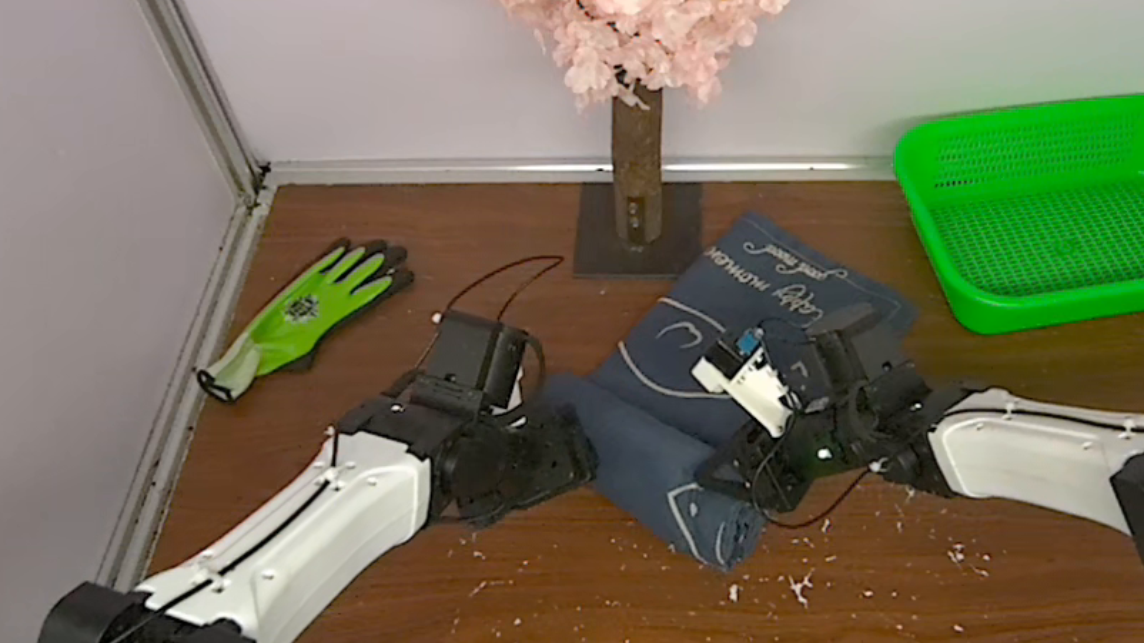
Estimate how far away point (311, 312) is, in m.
1.095
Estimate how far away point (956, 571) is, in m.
0.919
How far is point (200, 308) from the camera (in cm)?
117.7
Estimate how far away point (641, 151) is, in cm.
105.0
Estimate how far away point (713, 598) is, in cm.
90.0
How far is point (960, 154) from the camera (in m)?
1.171
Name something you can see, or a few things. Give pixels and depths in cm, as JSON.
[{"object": "green black work glove", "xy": [357, 274], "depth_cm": 111.5}, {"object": "green plastic basket", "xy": [1099, 208], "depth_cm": 118.9}]
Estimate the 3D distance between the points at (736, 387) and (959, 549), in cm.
27.0
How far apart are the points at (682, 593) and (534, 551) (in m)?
0.139
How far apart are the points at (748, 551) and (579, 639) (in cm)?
16.2
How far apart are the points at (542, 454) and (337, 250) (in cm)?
45.9
